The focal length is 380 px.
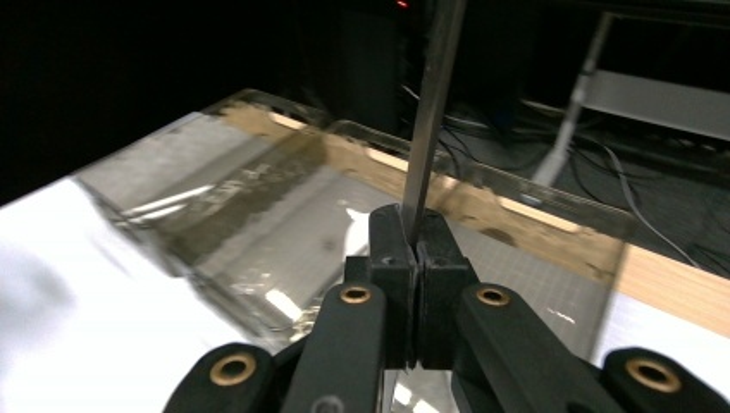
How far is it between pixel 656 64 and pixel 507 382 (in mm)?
1803

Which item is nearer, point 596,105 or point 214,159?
point 214,159

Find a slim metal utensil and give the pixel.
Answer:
(434, 104)

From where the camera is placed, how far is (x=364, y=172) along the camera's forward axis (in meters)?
0.50

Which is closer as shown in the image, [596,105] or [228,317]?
[228,317]

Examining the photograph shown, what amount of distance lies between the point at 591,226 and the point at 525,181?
7.4 cm

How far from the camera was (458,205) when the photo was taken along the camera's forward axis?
16.72 inches

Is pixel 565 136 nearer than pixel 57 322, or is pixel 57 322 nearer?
pixel 57 322

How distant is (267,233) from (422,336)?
0.38 m

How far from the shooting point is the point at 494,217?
418 millimetres

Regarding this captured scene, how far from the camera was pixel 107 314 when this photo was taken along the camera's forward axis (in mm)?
367

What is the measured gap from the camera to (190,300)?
14.72 inches

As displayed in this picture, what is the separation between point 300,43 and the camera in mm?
1262

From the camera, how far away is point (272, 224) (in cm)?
44.2

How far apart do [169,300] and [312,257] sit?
0.15 metres

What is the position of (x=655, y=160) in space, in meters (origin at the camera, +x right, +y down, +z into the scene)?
(1.244, -0.195, 1.590)

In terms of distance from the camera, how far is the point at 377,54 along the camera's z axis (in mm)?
1239

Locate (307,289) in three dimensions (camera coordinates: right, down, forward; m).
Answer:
(-0.057, 0.083, 0.374)
